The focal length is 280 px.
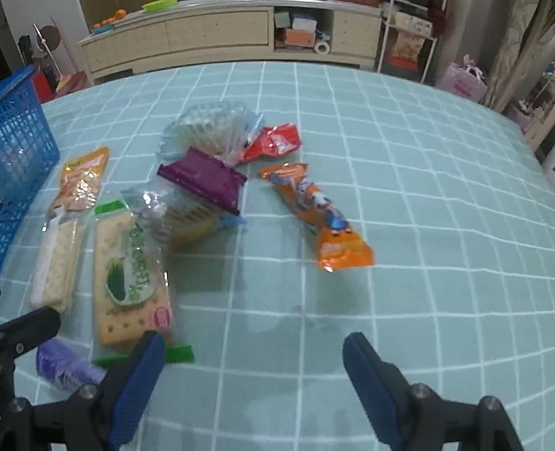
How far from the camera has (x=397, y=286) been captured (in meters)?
0.18

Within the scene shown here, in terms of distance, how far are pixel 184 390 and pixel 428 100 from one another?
479 mm

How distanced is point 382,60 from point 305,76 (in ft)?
4.44

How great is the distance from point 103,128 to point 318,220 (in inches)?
11.83

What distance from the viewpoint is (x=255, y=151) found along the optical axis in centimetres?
24.0

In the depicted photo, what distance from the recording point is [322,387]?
0.14m

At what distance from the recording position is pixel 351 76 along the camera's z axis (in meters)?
0.37

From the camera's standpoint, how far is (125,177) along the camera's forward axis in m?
0.24

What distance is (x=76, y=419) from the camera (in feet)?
0.15

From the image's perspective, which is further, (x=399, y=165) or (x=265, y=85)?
(x=265, y=85)

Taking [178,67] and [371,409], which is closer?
[371,409]

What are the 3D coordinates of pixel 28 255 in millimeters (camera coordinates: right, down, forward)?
(-237, 19, 183)

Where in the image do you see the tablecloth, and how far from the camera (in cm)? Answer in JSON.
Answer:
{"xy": [432, 225], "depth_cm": 21.6}

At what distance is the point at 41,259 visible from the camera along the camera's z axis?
166 mm

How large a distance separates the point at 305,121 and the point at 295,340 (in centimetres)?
22.8

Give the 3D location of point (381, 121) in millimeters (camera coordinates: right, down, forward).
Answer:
(126, -129, 303)

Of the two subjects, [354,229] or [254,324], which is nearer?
[254,324]

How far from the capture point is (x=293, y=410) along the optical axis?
0.436 ft
